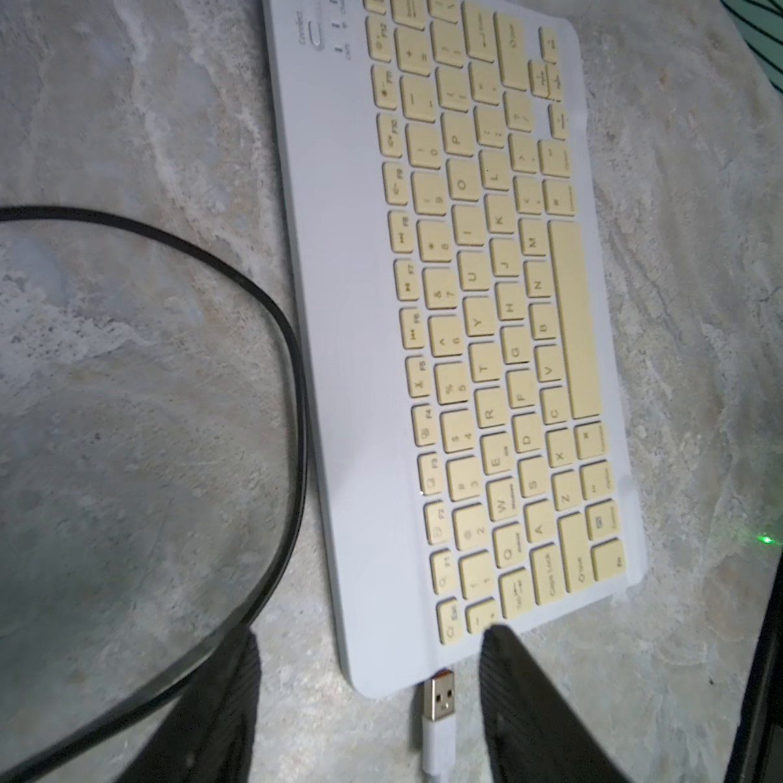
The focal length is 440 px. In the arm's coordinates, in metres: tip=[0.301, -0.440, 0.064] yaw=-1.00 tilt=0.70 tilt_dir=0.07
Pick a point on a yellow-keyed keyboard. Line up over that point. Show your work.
Yellow-keyed keyboard: at (512, 417)
Where the gripper would land: (305, 584)
Gap right in the picture: about 0.085 m
Gap up in the picture: about 0.055 m
Picture right, in the arm's axes = (cos(yaw), sin(yaw)) = (cos(-1.00), sin(-1.00)) = (0.540, -0.841)
Picture up, in the arm's axes = (-sin(yaw), cos(yaw)) = (0.841, 0.540)
Move = gap right * picture right + gap up * picture up = 0.085 * (0.540, -0.841) + 0.055 * (0.841, 0.540) = (0.092, -0.042) m
New position = tip + move = (0.301, -0.440) + (0.092, -0.042) = (0.393, -0.482) m
Distance to move = sqrt(0.092^2 + (-0.042)^2) = 0.101 m
Lined up to begin with (within 0.02 m)? 0.101 >= 0.02, so no
